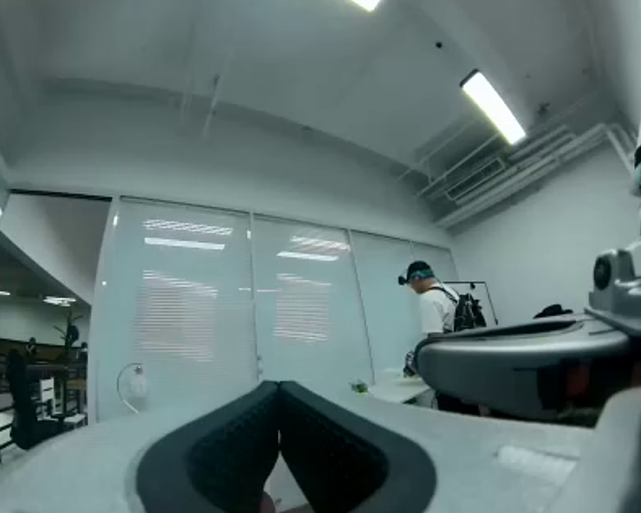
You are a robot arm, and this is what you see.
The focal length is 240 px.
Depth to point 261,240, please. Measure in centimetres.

Looks like 189.7 centimetres.

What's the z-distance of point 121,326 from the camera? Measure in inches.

Around 45.8 inches.

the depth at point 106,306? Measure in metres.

Estimated at 1.148 metres.

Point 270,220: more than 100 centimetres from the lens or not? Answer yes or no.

yes

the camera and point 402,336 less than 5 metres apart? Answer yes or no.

yes

